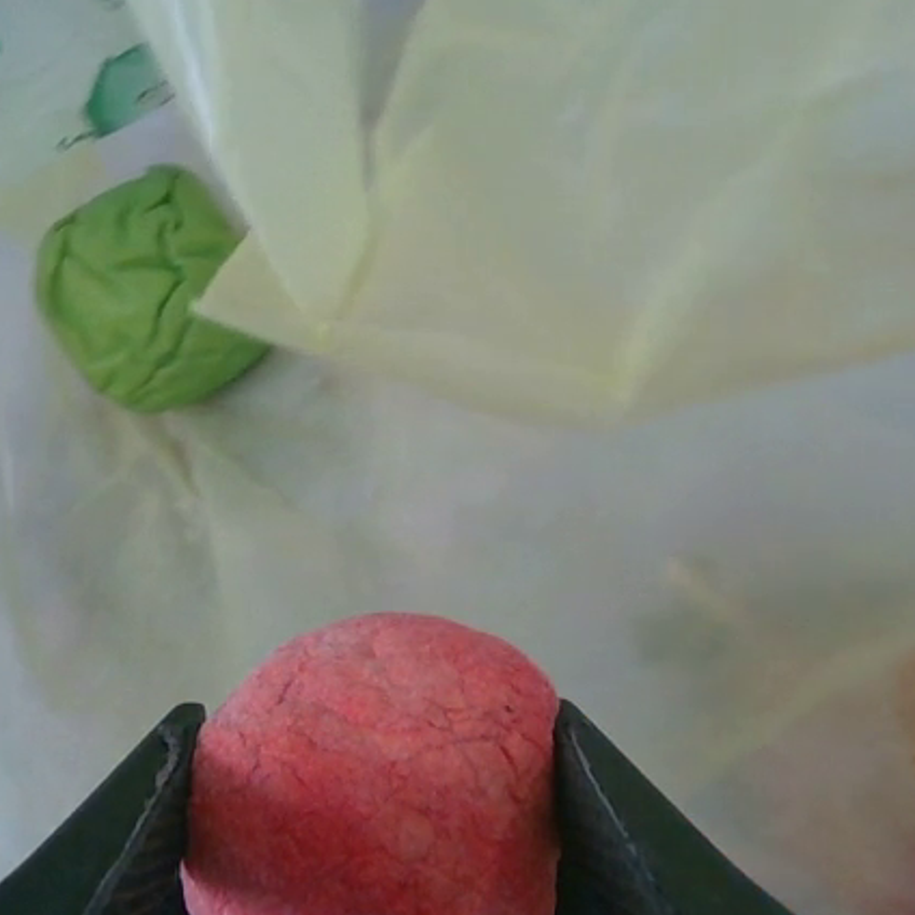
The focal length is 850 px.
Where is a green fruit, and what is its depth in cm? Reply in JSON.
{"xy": [147, 288], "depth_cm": 24.1}
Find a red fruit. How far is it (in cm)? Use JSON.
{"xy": [372, 782], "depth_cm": 7.6}
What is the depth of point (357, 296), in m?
0.249
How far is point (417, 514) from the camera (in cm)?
23.4
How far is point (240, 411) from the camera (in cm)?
28.3
